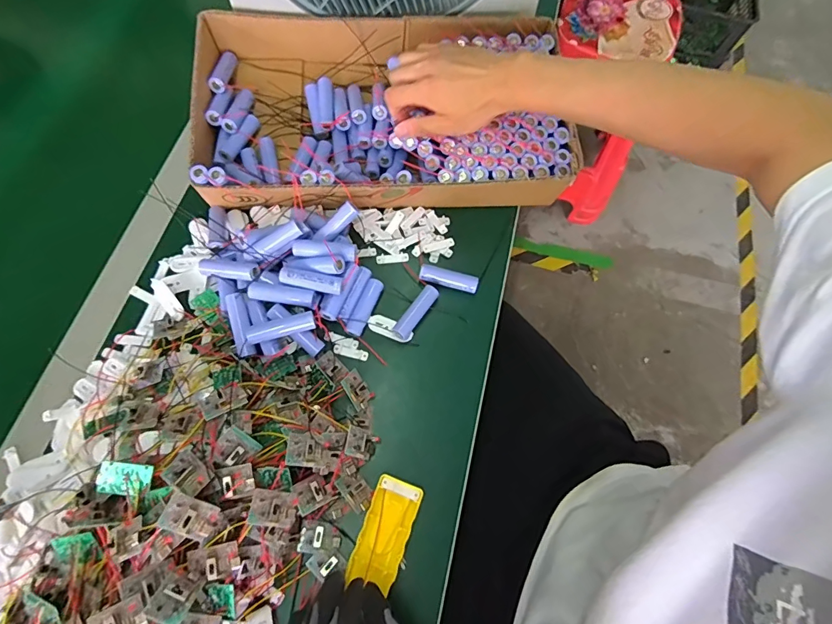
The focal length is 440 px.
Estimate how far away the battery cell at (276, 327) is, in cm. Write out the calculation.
Edge pixels: (245, 337), (314, 319)
True size ≈ 7.4 cm
Size in the image = √((314 − 245)² + (337 − 319)²) = 71 px
Depth = focal length × true size / size in the image = 440 × 7.4 / 71 = 45.9 cm
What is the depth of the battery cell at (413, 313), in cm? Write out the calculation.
Edge pixels: (433, 286), (399, 337)
True size ≈ 6.8 cm
Size in the image = √((433 − 399)² + (337 − 286)²) = 61 px
Depth = focal length × true size / size in the image = 440 × 6.8 / 61 = 49.0 cm
